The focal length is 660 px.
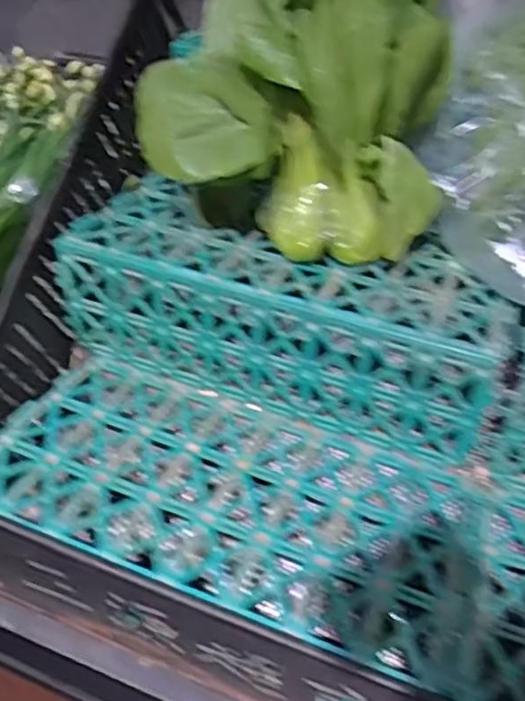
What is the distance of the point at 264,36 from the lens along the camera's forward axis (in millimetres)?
475

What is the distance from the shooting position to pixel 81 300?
0.589 meters

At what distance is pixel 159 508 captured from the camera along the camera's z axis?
18.85 inches

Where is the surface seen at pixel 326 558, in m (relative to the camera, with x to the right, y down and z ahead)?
(0.044, 0.143, 0.449)

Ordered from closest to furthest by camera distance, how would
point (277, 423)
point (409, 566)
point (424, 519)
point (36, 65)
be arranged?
point (409, 566) < point (424, 519) < point (277, 423) < point (36, 65)

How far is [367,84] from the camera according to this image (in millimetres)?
496

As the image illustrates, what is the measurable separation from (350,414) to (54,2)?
68.0 cm

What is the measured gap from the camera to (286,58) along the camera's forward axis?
47.5 centimetres

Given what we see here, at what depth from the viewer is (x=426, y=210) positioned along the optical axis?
535 mm

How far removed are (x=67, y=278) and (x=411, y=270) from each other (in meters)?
0.298

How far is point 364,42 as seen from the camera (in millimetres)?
490

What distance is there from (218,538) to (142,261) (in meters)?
0.229

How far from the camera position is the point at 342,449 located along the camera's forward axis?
55.3 cm

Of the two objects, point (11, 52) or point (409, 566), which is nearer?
point (409, 566)

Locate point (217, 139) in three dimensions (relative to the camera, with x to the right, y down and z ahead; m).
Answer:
(-0.037, -0.171, 0.543)

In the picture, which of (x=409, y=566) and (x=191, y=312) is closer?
(x=409, y=566)

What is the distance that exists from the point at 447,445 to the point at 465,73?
0.303 m

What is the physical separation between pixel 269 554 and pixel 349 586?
58mm

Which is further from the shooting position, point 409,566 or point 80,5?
point 80,5

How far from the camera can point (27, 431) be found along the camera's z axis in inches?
20.93

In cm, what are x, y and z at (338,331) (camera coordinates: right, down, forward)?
(5.7, -1.4, 49.5)

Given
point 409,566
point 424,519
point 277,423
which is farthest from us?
point 277,423

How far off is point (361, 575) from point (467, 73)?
1.323ft
